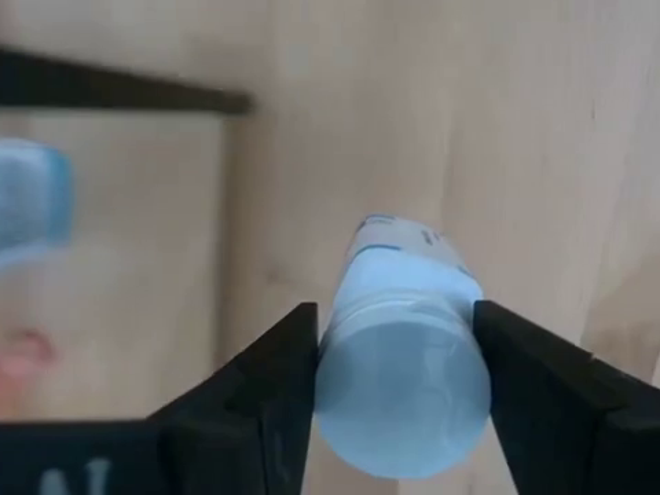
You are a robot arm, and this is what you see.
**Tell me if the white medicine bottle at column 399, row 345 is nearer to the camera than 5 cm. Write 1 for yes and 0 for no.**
0

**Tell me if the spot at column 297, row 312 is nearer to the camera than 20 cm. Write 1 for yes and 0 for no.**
1

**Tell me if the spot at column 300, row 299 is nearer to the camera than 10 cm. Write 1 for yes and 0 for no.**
0

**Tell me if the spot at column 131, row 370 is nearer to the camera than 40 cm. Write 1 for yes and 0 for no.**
1

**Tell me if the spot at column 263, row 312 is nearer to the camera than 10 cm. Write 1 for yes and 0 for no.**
0

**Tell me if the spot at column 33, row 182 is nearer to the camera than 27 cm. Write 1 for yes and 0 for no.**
1

